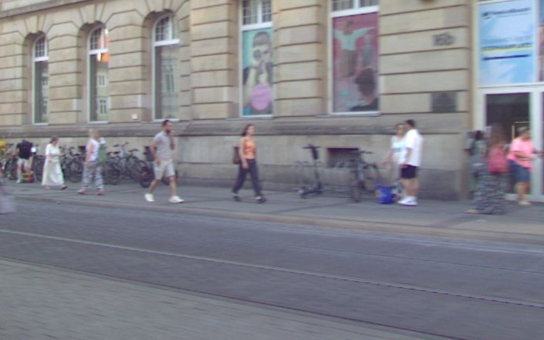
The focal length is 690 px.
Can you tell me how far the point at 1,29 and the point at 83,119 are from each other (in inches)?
239

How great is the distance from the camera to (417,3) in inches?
638

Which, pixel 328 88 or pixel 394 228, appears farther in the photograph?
pixel 328 88

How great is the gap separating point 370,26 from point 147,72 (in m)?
8.47

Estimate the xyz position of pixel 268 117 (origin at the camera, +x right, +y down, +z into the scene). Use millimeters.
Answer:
(-124, -1420, 19504)

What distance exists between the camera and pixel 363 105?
17679mm

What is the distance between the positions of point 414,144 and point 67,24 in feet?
50.6

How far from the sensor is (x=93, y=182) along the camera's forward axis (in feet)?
54.6

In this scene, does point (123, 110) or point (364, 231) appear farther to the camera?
point (123, 110)

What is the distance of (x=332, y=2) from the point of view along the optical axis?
18050mm

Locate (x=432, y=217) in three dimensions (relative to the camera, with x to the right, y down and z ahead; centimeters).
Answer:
(263, 75, 1192)

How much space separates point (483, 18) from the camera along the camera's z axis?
1585cm

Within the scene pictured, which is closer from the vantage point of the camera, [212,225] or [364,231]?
[364,231]

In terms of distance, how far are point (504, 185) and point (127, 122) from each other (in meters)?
13.7

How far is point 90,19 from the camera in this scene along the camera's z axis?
2384 cm

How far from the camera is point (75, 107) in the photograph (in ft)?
80.6

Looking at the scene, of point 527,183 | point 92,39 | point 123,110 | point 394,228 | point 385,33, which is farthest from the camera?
point 92,39

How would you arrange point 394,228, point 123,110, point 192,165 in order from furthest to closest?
point 123,110
point 192,165
point 394,228

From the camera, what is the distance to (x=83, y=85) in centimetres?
2468

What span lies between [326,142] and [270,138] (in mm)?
1723

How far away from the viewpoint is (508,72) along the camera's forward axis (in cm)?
1560

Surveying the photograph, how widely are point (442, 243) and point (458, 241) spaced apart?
9.9 inches

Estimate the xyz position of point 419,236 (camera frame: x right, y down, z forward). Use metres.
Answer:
(2.09, 0.91, 10.36)
